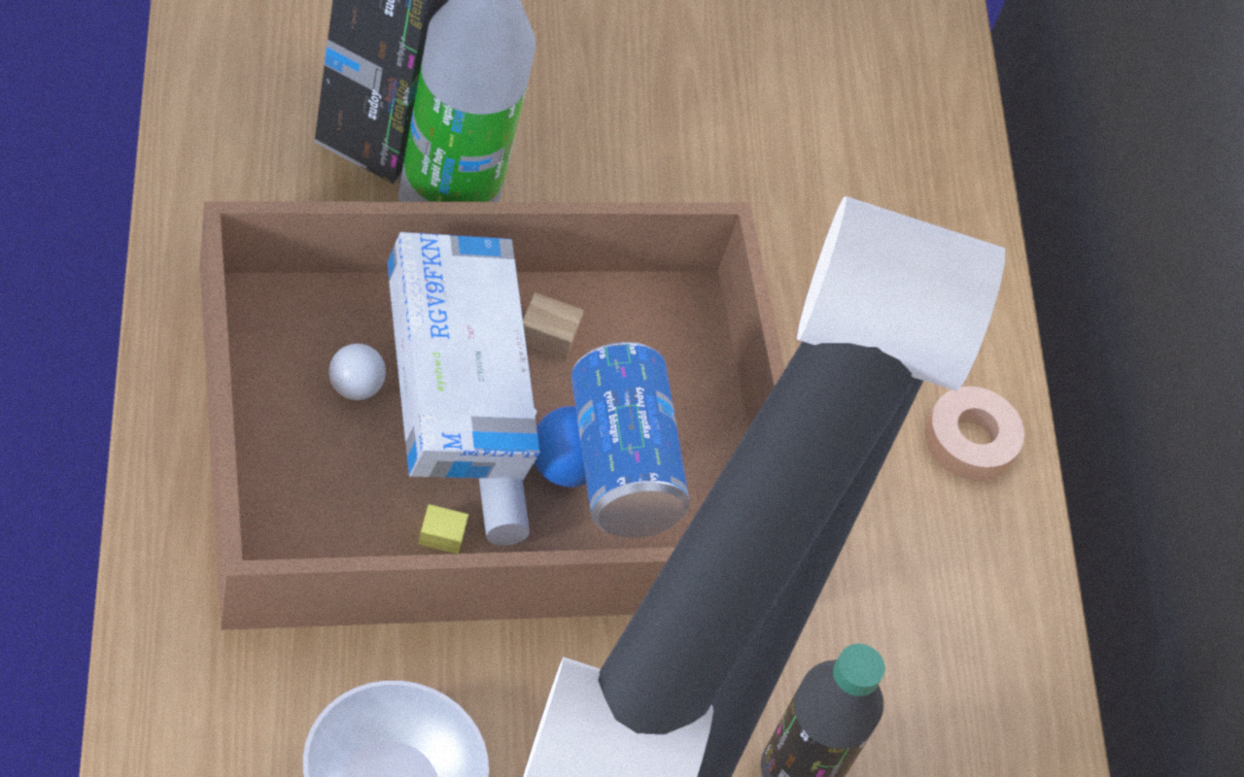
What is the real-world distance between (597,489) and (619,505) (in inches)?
0.72

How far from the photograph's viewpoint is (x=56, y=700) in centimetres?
225.7

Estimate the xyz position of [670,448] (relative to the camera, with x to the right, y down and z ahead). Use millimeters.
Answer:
(32, 40, 1620)

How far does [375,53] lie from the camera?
174.2cm

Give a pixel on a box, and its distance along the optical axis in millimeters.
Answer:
(462, 357), 1676 millimeters

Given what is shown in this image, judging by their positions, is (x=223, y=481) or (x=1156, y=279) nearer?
(x=223, y=481)

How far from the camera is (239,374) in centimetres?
172.2

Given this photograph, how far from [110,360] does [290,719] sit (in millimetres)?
967

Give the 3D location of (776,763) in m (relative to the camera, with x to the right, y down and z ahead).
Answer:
(0.101, 0.247, 1.600)

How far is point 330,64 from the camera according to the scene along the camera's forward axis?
1.775 metres

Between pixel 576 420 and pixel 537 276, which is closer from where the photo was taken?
pixel 576 420

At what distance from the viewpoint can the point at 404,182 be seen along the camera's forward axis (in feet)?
5.930

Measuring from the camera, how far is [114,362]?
97.28 inches

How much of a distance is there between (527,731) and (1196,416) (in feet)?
1.752

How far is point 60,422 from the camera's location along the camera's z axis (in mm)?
2421

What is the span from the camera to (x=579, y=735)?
1.095 meters

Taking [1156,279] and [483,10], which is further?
[1156,279]

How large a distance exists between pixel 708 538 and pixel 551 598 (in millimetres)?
568
